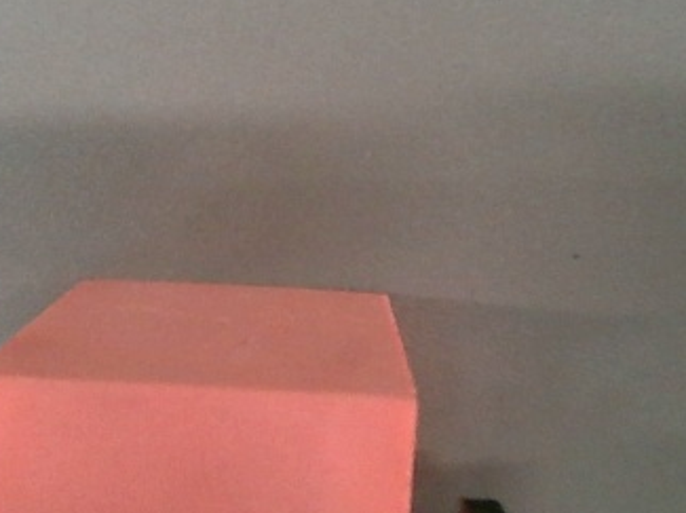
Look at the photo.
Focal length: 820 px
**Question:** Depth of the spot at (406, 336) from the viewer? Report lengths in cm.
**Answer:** Around 17cm

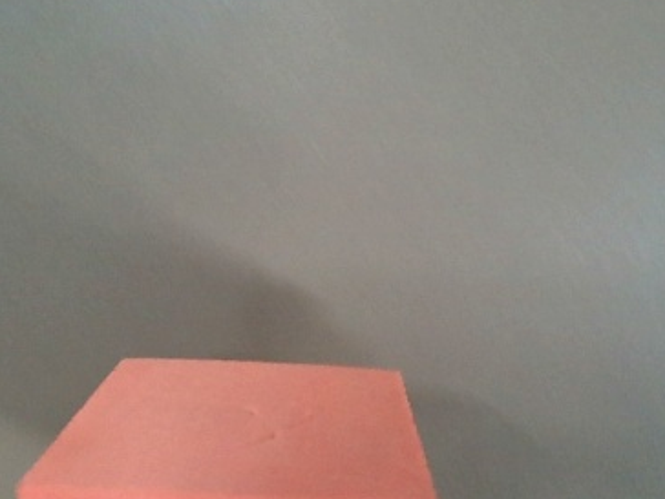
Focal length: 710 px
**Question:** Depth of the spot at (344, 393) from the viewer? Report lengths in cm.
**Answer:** Around 14cm

